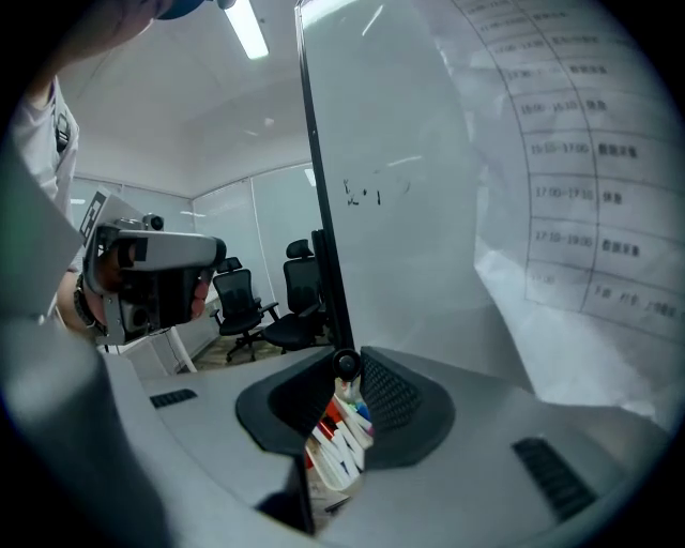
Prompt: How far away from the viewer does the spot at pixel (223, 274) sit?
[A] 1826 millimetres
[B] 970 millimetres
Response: [A]

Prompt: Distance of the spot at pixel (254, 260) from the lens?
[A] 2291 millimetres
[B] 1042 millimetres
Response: [A]

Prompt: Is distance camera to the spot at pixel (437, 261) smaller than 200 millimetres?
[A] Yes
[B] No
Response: [A]

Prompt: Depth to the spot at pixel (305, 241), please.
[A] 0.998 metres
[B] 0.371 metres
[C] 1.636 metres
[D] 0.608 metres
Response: [C]

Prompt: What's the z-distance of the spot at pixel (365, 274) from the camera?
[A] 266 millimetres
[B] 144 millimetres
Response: [B]

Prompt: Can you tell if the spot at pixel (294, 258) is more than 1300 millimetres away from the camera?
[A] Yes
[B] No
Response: [A]

